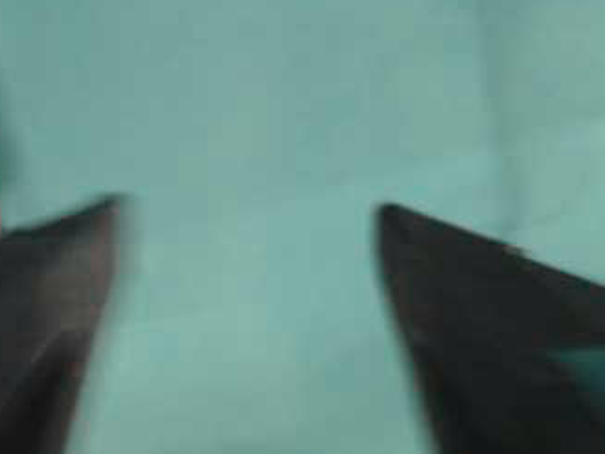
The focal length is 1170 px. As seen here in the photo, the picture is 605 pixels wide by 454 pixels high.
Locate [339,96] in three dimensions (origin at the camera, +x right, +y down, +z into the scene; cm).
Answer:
(1.3, -4.6, 41.3)

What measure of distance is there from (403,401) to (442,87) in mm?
140

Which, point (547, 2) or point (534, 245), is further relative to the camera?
point (547, 2)

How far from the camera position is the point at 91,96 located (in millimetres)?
397

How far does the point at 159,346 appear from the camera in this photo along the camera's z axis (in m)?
0.452

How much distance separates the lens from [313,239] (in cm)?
44.0

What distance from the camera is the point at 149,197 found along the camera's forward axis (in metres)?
0.419

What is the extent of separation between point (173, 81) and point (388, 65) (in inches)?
2.97

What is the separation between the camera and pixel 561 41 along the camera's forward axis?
417 mm

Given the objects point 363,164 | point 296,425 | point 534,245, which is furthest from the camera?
point 296,425

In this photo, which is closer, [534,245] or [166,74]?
[534,245]

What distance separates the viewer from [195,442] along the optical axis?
47.8cm

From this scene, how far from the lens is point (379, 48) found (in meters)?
0.406

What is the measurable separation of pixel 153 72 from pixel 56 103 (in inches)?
1.38

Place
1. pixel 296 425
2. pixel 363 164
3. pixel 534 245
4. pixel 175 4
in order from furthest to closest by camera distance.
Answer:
pixel 296 425, pixel 363 164, pixel 175 4, pixel 534 245

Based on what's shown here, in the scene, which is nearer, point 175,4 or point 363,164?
point 175,4

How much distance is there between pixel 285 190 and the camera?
0.428 m

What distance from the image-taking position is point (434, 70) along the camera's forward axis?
414 mm

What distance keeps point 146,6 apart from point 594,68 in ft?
0.534

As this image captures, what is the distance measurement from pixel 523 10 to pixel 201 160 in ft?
0.408

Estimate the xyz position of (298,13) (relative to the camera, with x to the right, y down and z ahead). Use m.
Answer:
(-0.001, -0.072, 0.395)

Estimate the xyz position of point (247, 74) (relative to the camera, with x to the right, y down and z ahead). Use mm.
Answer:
(-19, -53, 403)

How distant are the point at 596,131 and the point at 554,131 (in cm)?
1.6
